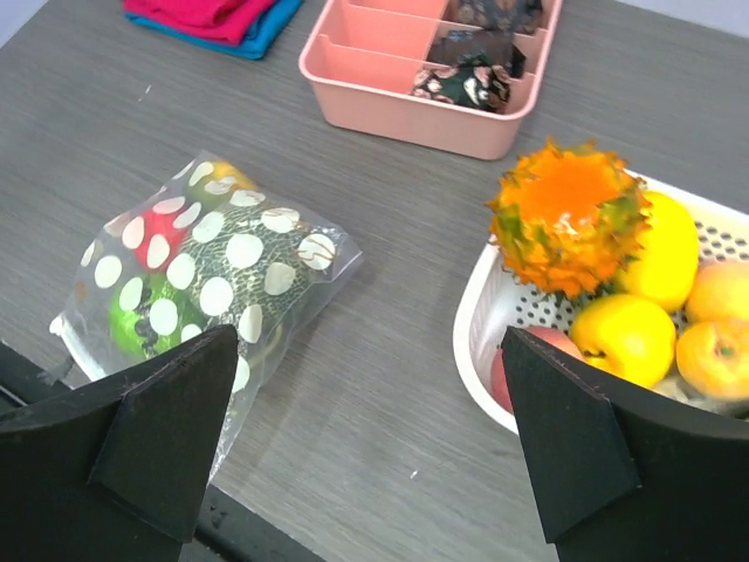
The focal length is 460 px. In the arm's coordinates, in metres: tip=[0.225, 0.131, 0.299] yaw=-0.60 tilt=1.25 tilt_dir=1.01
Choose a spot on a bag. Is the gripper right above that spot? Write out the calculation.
Bag: pixel (214, 252)
Going straight down, the gripper lands at: (406, 416)
Offset right in the picture ≈ -0.141 m
Offset up in the picture ≈ 0.111 m
Picture right, in the arm's axes = (cos(yaw), sin(yaw)) = (cos(-0.60), sin(-0.60)) = (0.825, -0.565)
Picture up, in the arm's axes = (-sin(yaw), cos(yaw)) = (0.565, 0.825)
Move = offset right * picture right + offset up * picture up = -0.141 * (0.825, -0.565) + 0.111 * (0.565, 0.825) = (-0.054, 0.171) m
Target = tip + move = (0.225, 0.131) + (-0.054, 0.171) = (0.171, 0.302) m
Length of the move = sqrt((-0.054)^2 + 0.171^2) = 0.179 m
Lined up (within 0.02 m)? 0.179 >= 0.02, so no
